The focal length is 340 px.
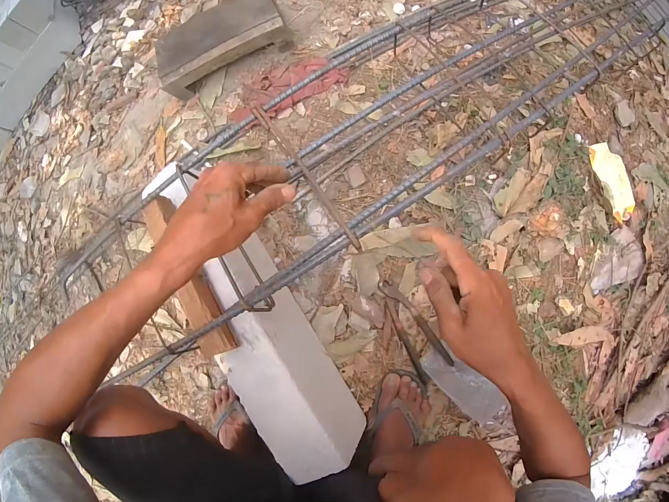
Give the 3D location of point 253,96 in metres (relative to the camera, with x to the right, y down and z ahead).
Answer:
(-0.184, -0.366, 0.715)

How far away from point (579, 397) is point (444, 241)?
534 millimetres

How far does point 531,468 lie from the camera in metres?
0.284

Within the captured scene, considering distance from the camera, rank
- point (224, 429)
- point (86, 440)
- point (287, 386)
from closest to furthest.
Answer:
point (86, 440)
point (287, 386)
point (224, 429)

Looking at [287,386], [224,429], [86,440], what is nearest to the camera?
[86,440]

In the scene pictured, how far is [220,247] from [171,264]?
0.154ft

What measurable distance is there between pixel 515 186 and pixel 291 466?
650 mm

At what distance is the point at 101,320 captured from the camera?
9.00 inches

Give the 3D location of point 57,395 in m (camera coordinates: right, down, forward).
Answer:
(-0.232, 0.127, 0.192)

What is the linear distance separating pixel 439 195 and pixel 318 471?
1.756 ft

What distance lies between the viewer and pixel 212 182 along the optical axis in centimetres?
29.1

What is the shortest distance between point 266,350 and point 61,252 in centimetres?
91.1

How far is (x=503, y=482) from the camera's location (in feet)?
0.658

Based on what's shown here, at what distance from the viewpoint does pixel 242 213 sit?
0.297 meters

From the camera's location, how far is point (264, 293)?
407 millimetres

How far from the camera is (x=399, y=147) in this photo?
0.657 meters

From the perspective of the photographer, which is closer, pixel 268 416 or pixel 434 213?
pixel 268 416

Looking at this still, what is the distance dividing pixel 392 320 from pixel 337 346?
0.391ft

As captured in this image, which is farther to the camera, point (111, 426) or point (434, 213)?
point (434, 213)

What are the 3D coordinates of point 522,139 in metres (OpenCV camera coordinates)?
(0.408, -0.233, 0.604)

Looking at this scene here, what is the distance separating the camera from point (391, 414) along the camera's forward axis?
56.5cm

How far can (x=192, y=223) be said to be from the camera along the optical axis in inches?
10.66

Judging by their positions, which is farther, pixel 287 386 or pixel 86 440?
pixel 287 386
